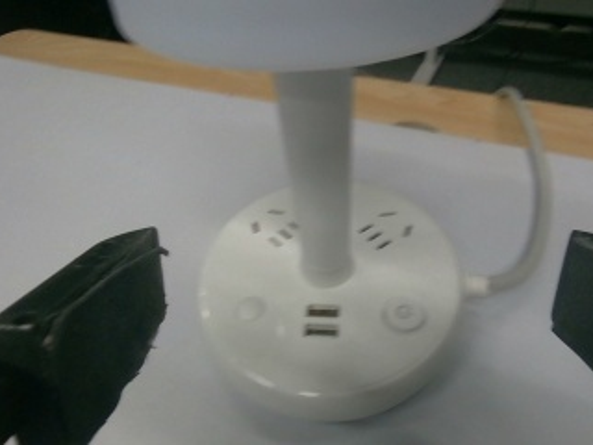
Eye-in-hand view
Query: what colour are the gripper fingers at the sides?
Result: they're black.
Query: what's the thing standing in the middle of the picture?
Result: a lamp with built-in power outlets
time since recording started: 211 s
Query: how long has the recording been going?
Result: 211 s
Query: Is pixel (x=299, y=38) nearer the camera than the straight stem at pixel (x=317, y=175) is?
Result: yes
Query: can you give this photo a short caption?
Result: desk lamp with sockets and usb ports
